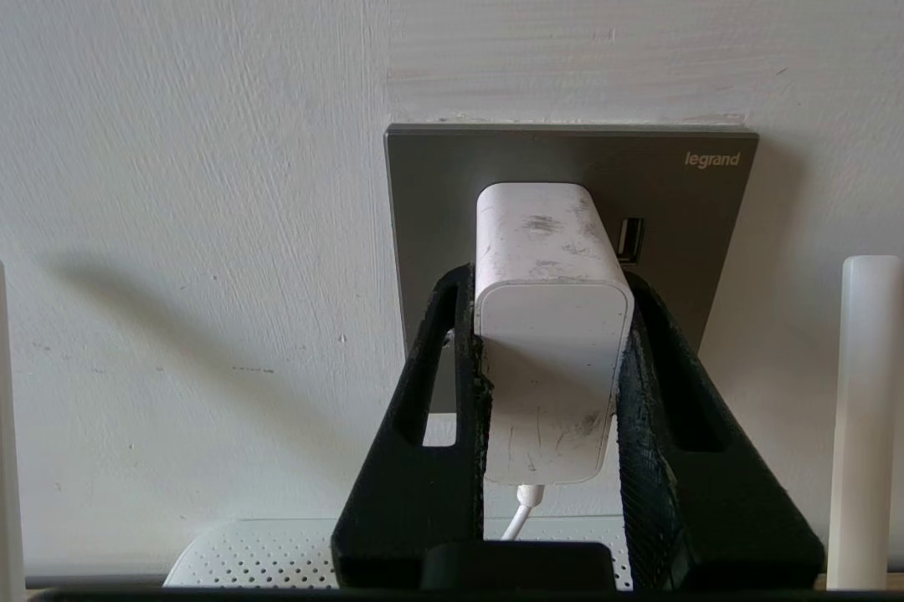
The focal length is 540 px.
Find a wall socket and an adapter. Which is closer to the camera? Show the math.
Wall socket: at (687, 201), depth ≈ 13.8 cm
Adapter: at (548, 334), depth ≈ 10.4 cm
Depths: 10.4 < 13.8
Closer to the camera: adapter
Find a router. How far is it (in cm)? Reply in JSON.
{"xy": [243, 556], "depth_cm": 19.5}
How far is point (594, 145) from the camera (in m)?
0.130
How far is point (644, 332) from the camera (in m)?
0.102
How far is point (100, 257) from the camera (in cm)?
14.9
